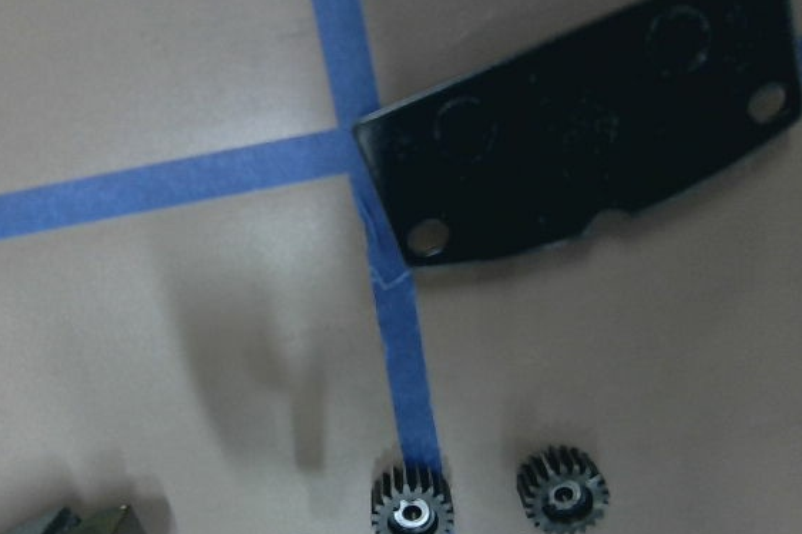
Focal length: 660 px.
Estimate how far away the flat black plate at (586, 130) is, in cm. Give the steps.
True span ~ 4.0 cm
Edges: (557, 37), (631, 212)
Span in pixels = sqrt((631 - 557)**2 + (212 - 37)**2) = 190 px
Depth = focal length * true span / span in pixels = 660 * 4.0 / 190 = 13.9 cm
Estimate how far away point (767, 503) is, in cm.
18.2
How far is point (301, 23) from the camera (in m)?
0.140
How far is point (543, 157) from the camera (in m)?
0.140
